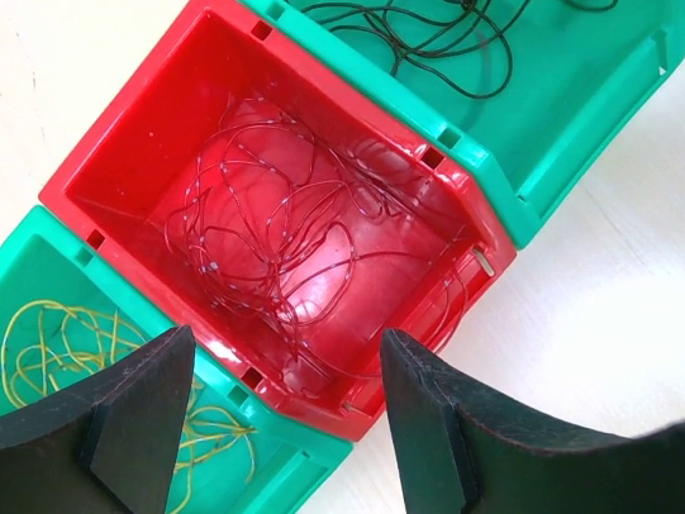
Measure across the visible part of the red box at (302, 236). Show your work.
Physical span ~ 17.8 cm
Edge pixels: (119, 93), (439, 344)
Apparent span = sqrt((439 - 119)**2 + (344 - 93)**2) = 407 px
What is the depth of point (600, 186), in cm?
25.7
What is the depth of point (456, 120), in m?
0.265
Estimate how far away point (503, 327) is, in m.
0.261
